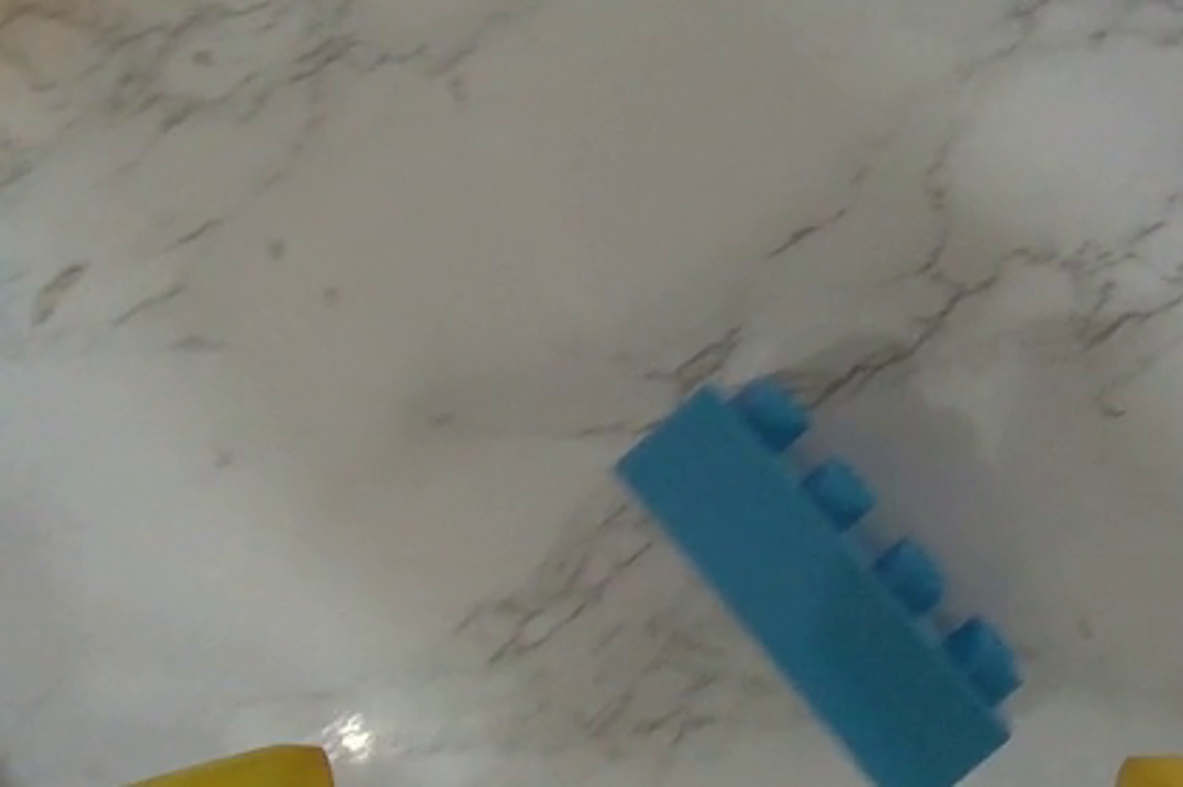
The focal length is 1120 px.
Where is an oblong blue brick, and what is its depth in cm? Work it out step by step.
Position in the image: (819, 595)
Edge pixels: (683, 402), (980, 763)
Apparent size = sqrt((980 - 683)**2 + (763 - 402)**2) = 467 px
Physical size ~ 6.3 cm
Depth = focal length * physical size / apparent size = 1120 * 6.3 / 467 = 15.1 cm
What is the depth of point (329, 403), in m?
0.204
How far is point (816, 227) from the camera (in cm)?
18.7
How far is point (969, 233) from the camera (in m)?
0.182
